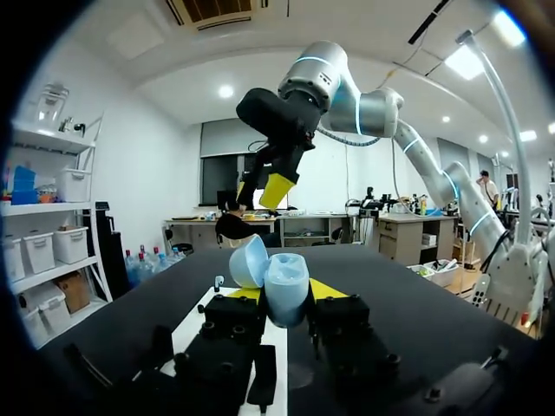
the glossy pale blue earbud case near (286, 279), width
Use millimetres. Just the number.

25

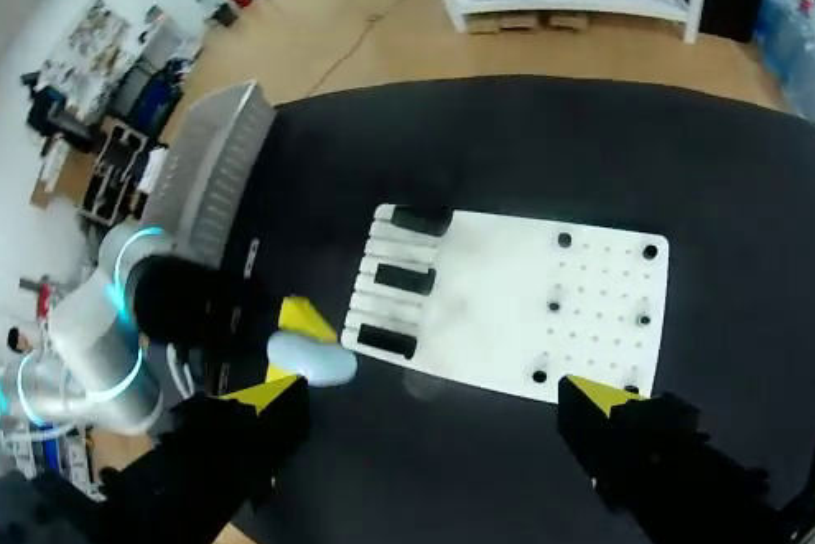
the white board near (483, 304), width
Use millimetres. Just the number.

158

